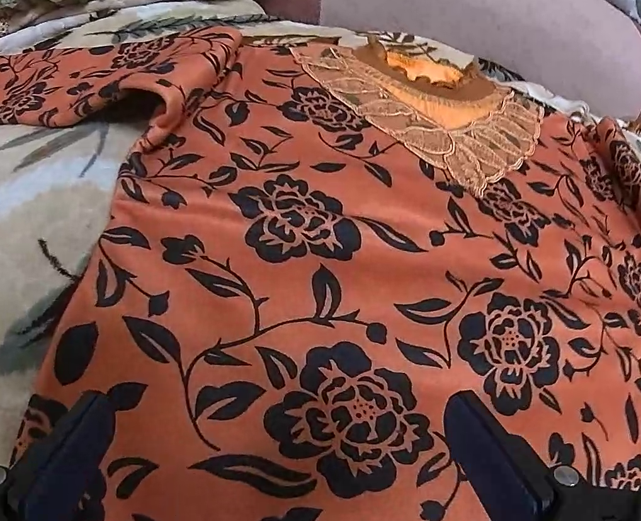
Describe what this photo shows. A rust-orange garment with a black floral print is spread out on bedding with a leaf pattern. Its neckline is trimmed with tan lace-like fabric. Two dark gripper fingers reach in from the bottom of the view.
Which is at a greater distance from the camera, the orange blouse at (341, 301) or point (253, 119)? point (253, 119)
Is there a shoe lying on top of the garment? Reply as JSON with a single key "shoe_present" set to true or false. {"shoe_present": false}
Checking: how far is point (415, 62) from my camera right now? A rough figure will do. 38 centimetres
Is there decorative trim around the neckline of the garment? Yes, the neckline has decorative trim.
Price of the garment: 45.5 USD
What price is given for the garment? 45.5 USD
